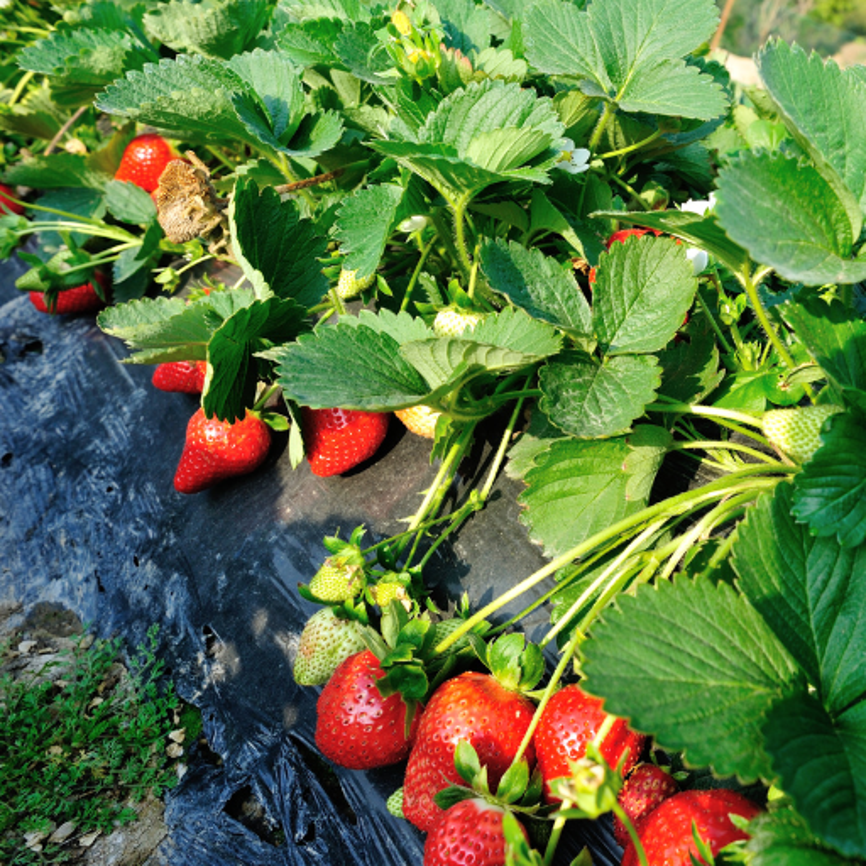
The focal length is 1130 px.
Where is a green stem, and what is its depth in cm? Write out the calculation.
Position in the image: (611, 533)
Endpoints: (435, 648), (794, 469)
Size in the image = √((794 - 435)² + (648 - 469)²) = 401 px
Physical size ≈ 13.0 cm
Depth = focal length · physical size / size in the image = 1130 · 13.0 / 401 = 36.6 cm
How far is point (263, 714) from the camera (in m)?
0.47
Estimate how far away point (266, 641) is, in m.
0.48
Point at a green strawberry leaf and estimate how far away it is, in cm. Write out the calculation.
Position in the image: (692, 672)
Endpoints: (609, 611), (772, 770)
Size in the image = √((772 - 609)² + (770 - 611)²) = 228 px
Physical size ≈ 6.1 cm
Depth = focal length · physical size / size in the image = 1130 · 6.1 / 228 = 30.2 cm
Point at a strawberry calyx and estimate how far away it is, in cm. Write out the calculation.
Position in the image: (479, 785)
Endpoints: (438, 792), (540, 794)
Size in the image = √((540 - 438)² + (794 - 792)²) = 102 px
Physical size ≈ 3.1 cm
Depth = focal length · physical size / size in the image = 1130 · 3.1 / 102 = 34.3 cm
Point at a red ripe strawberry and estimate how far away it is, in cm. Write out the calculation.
Position in the image: (471, 724)
Endpoints: (403, 811), (506, 689)
Size in the image = √((506 - 403)² + (811 - 689)²) = 160 px
Physical size ≈ 5.1 cm
Depth = focal length · physical size / size in the image = 1130 · 5.1 / 160 = 36.0 cm
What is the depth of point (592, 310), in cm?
39.1
